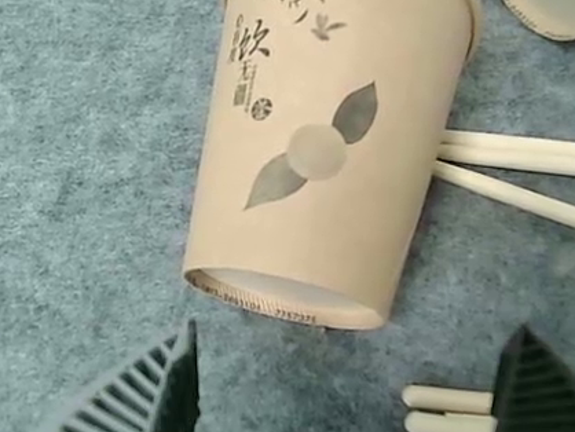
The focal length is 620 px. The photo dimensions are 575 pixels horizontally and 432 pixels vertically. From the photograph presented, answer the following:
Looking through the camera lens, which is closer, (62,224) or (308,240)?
(308,240)

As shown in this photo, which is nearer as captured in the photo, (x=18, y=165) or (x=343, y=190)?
(x=343, y=190)

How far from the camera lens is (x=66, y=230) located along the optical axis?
0.579 feet

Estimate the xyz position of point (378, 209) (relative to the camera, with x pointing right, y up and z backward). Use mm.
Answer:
(19, 1, -133)

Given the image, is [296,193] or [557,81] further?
[557,81]

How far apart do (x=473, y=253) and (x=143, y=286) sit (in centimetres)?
8.8

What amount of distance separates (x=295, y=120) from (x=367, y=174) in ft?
0.06

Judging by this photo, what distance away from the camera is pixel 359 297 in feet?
0.43

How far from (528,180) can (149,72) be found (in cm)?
11.7

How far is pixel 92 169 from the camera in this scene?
0.18 meters

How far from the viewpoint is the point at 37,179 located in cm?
18.3

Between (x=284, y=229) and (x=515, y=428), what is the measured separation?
0.182 ft

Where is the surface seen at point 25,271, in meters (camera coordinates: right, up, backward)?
(-0.074, -0.016, -0.172)

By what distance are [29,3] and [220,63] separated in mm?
102

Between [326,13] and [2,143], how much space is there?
11.2cm

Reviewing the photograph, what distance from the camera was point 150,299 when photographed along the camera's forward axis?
0.17 m

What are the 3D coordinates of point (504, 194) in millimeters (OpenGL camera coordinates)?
(56, 6, -167)

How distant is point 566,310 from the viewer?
0.16 metres

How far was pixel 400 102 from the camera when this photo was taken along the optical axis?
13.7cm

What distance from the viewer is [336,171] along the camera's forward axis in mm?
129

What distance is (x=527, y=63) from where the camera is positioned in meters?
0.19
